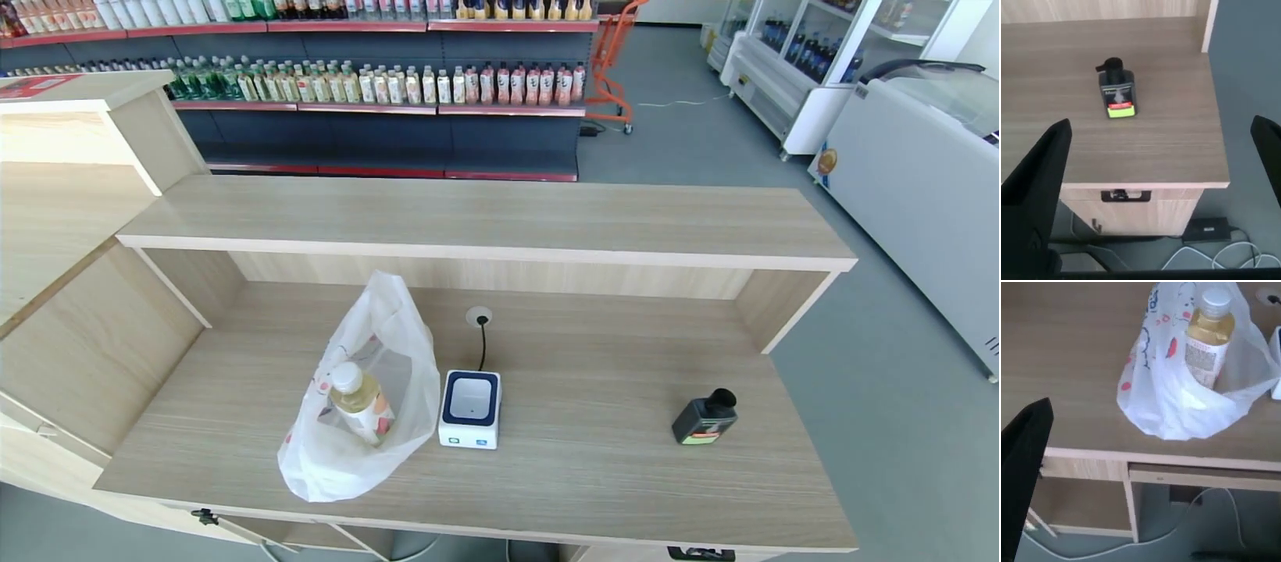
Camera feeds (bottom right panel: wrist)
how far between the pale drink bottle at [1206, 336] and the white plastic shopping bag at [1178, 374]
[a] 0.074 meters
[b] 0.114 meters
a

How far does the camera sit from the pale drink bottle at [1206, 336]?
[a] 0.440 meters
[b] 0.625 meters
a

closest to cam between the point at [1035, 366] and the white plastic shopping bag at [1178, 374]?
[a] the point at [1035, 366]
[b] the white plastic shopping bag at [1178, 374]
b

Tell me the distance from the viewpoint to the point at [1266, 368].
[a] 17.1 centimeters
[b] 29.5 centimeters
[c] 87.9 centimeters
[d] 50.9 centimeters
d

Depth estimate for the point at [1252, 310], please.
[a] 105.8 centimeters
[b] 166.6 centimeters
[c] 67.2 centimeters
c

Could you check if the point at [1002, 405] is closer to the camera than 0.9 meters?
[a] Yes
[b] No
a

